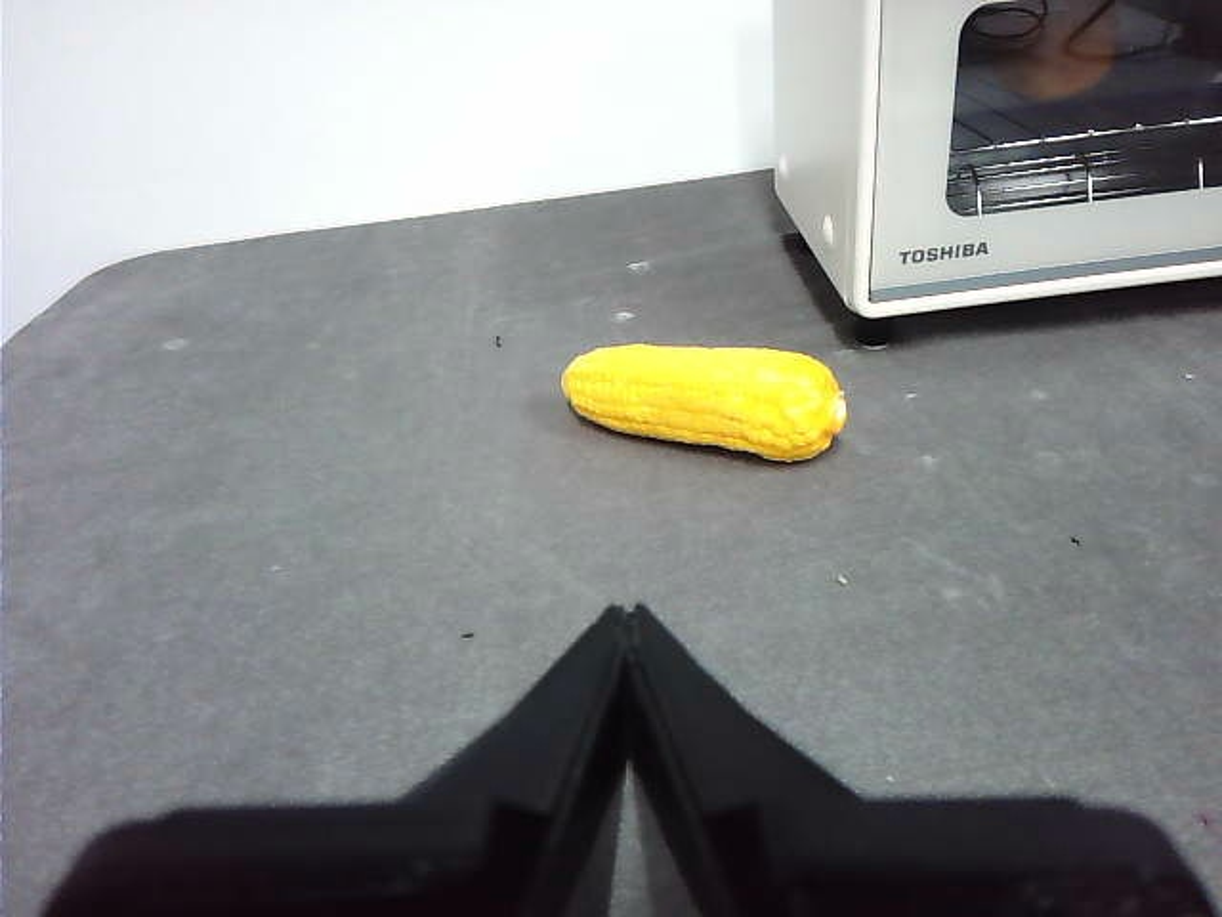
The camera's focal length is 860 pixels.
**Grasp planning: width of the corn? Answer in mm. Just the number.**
43

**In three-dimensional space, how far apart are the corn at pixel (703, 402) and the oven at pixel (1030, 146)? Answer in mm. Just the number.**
181

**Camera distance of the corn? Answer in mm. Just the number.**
367

